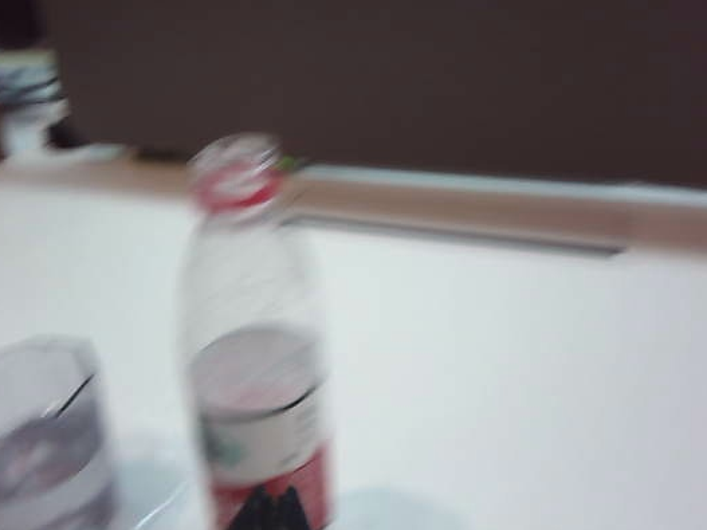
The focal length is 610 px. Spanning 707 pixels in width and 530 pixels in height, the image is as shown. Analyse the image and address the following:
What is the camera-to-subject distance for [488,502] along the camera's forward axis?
1.177 ft

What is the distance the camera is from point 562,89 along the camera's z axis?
0.667 metres

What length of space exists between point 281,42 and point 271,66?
3.3 cm

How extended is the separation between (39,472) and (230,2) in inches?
24.13

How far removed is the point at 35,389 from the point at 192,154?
59.5 cm

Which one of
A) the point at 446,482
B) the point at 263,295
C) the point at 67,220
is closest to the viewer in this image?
the point at 263,295

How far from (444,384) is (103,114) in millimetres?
704

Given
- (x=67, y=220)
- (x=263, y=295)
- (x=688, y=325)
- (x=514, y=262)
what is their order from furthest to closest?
(x=67, y=220) > (x=514, y=262) > (x=688, y=325) > (x=263, y=295)

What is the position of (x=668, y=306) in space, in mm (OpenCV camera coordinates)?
(262, 35, 518)

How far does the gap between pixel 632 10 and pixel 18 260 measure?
0.685 meters

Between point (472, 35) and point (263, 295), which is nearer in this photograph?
point (263, 295)

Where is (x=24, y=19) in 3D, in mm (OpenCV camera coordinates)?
(-617, -461, 1139)

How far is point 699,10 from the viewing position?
588mm

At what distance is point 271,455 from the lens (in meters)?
0.263

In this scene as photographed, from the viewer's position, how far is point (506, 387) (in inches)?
17.44

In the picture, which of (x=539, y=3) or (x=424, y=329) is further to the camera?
(x=539, y=3)

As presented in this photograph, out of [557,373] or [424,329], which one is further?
[424,329]

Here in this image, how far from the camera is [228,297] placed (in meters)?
0.237

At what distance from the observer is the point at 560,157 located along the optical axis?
707 mm

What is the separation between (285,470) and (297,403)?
3.5cm

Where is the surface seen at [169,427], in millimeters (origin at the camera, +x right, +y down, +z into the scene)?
(-130, 115, 426)

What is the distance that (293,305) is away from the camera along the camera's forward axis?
248 millimetres

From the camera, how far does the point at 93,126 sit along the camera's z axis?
3.030 ft
